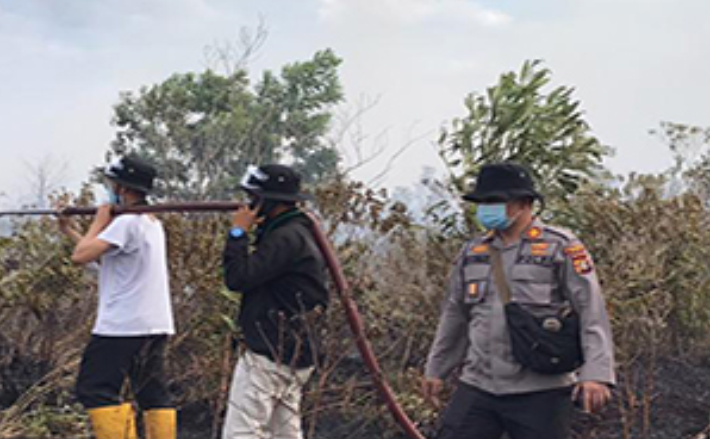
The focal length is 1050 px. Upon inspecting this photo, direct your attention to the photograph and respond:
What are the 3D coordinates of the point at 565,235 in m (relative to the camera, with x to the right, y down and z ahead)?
(0.88, 0.07, 4.40)

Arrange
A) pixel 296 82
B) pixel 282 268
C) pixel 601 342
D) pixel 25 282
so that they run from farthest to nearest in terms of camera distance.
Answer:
pixel 296 82
pixel 25 282
pixel 282 268
pixel 601 342

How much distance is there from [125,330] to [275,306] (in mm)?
955

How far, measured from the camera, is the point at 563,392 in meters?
4.25

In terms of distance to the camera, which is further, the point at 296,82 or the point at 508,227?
the point at 296,82

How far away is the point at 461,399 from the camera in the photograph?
4.36 meters

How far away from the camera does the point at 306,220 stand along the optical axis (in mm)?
5092

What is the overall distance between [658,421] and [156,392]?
12.1ft

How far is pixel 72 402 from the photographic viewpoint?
7.36 m

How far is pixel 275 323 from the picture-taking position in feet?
16.3

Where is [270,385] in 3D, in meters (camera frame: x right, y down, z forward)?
(-0.41, 0.80, 4.99)

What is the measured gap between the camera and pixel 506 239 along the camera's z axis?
4359mm

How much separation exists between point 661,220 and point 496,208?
13.4ft

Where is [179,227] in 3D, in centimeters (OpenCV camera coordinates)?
(-133, 7, 793)

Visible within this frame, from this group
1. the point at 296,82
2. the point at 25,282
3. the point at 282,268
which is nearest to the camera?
the point at 282,268

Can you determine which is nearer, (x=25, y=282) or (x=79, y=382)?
(x=79, y=382)

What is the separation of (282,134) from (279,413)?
56.8ft

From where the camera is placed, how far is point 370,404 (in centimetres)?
715

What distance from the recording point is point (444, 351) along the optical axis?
4613mm

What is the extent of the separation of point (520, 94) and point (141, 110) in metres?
14.8

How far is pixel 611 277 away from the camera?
7288mm

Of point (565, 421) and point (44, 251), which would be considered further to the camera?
point (44, 251)

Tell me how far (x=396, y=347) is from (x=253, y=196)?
3.43 m
